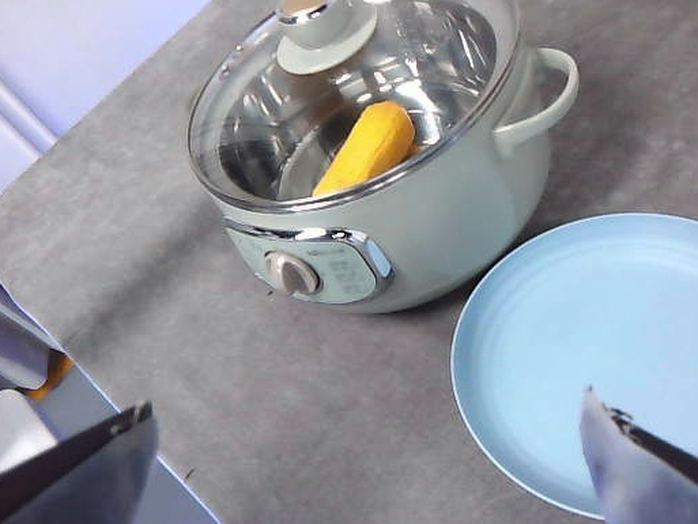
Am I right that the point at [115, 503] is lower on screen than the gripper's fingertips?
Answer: yes
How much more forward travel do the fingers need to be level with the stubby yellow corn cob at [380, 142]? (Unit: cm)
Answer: 33.8 centimetres
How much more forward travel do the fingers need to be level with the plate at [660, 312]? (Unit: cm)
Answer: 23.4 centimetres
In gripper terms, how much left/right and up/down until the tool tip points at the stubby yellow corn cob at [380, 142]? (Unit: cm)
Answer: 0.5 centimetres to the right, then 1.9 centimetres up
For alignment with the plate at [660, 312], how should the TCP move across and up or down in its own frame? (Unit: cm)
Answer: 17.6 centimetres to the right, then 7.1 centimetres down
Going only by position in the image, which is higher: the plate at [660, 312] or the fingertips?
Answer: the plate at [660, 312]
